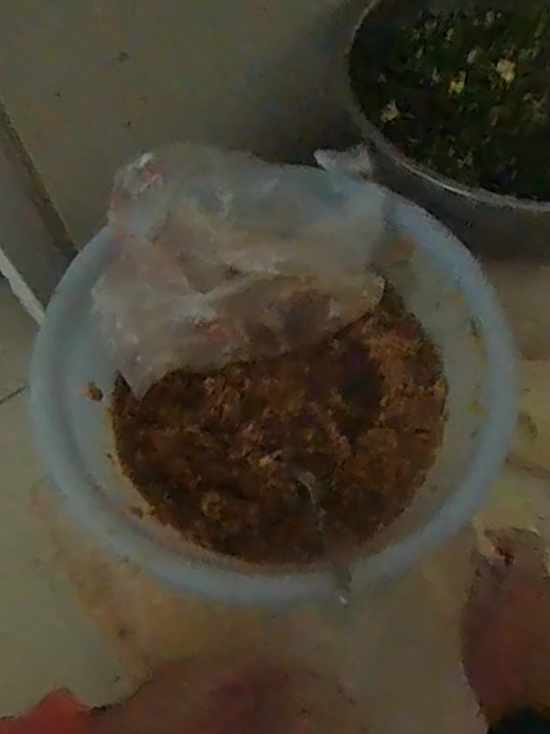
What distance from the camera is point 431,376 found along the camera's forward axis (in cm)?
51.9

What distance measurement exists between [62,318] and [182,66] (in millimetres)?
272

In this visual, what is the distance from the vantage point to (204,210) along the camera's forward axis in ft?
1.639

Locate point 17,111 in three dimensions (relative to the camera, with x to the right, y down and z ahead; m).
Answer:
(-0.209, -0.208, 0.507)

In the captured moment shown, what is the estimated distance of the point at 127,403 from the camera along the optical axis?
1.666ft

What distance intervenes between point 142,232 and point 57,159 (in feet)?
0.470

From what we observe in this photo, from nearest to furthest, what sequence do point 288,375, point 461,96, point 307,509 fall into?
point 307,509, point 288,375, point 461,96

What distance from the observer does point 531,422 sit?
0.531 m

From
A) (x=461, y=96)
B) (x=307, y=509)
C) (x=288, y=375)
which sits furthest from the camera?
(x=461, y=96)

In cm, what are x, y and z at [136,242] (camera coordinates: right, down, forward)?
(-10.7, -9.6, 48.2)

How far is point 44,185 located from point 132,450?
0.255m

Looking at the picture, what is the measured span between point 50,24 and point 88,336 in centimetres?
24.3

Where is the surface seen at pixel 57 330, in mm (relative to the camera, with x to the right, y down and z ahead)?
(-163, -27, 467)

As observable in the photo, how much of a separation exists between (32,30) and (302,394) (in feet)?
1.155

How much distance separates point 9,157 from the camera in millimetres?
526

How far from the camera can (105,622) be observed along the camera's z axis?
1.598ft

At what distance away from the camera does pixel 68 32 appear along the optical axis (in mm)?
499

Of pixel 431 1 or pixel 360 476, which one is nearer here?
pixel 360 476

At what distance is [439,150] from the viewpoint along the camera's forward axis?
0.632 m

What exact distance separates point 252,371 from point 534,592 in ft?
0.866

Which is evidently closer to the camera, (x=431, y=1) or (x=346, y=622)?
(x=346, y=622)

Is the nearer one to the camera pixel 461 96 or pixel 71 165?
pixel 71 165

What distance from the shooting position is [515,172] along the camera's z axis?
61.8 cm
